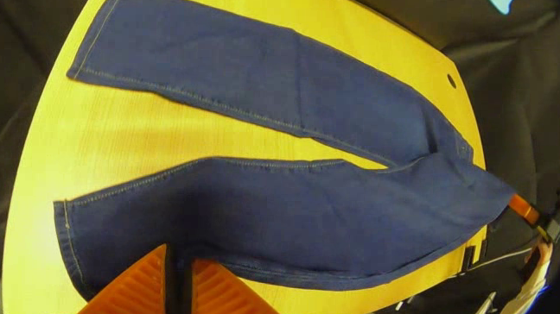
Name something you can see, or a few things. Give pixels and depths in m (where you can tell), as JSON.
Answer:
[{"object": "jeans", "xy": [288, 216]}, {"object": "counter", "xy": [115, 130], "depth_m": 0.227}]

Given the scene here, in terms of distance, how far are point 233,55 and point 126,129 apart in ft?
0.57

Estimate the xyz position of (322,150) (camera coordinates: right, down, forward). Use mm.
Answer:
(55, -9, 346)

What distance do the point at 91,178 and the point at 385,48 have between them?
0.60 meters

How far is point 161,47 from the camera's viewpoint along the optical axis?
0.906 feet

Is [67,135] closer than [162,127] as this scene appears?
Yes

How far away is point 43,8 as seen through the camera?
0.37 metres

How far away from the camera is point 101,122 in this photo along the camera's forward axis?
22.2 centimetres

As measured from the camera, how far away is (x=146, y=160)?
0.24 meters

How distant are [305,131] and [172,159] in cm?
16.6

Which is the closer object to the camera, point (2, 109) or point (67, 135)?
point (67, 135)

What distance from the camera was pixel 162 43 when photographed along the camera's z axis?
10.95 inches

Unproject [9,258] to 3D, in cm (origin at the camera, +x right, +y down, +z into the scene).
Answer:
(-21.9, 11.1, 13.7)

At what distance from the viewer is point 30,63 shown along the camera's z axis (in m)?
0.46

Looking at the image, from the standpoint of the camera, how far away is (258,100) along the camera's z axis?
0.32 m

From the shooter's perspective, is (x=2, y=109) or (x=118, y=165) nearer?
(x=118, y=165)

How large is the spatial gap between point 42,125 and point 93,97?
0.208 feet

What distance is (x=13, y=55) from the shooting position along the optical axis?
1.256ft
